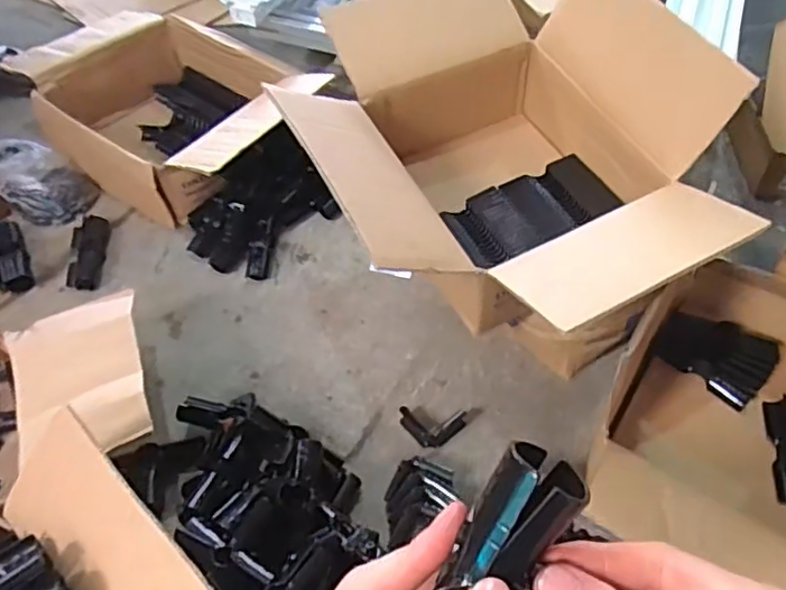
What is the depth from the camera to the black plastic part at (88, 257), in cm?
105.9
